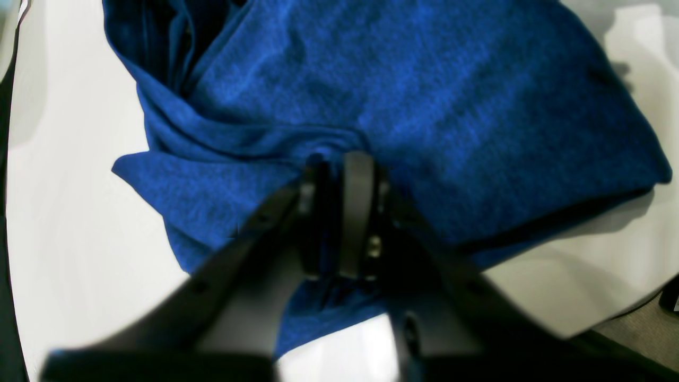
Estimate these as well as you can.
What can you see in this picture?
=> A crumpled dark blue piece of fabric lies on a white surface, with my blurry black gripper in front of it.
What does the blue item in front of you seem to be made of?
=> It seems to be made of soft woven or knitted cloth.
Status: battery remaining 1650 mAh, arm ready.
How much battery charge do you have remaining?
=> I have 1650 mAh of battery charge remaining.
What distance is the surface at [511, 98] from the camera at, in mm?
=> approximately 95 millimeters
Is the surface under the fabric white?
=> Yes, it is.
